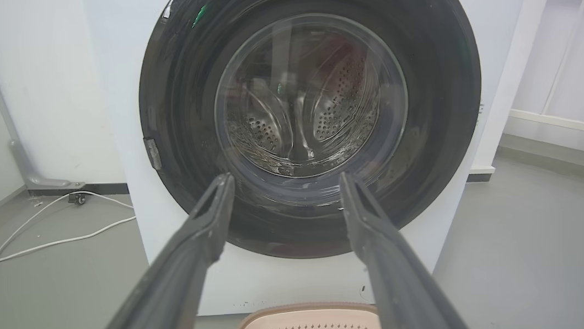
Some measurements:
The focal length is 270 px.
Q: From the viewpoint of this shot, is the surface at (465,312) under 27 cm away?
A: No
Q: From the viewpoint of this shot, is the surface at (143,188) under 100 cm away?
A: Yes
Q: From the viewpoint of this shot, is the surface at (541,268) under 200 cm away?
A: Yes
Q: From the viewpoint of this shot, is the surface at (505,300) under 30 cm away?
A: No
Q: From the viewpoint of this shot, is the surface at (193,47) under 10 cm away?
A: No
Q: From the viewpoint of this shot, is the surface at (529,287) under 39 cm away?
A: No
